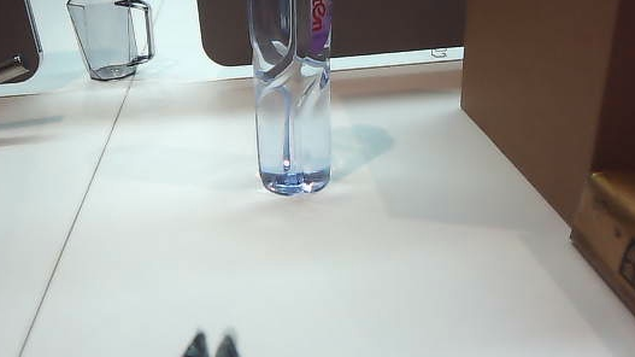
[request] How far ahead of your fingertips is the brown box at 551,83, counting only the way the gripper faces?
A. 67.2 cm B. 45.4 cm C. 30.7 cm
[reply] C
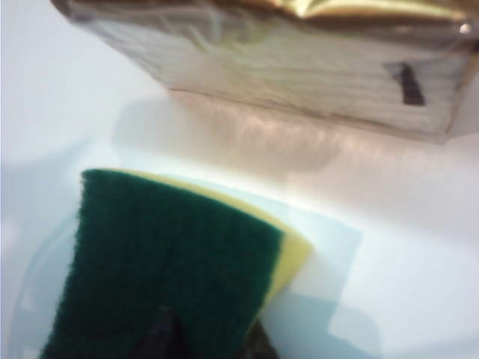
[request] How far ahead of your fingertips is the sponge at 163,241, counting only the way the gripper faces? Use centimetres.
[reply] 1.8 cm.
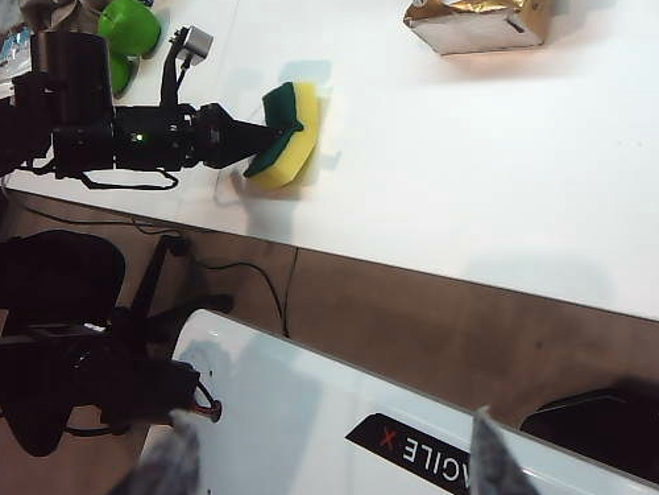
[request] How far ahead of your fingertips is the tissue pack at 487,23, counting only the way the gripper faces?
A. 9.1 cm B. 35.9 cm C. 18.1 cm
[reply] B
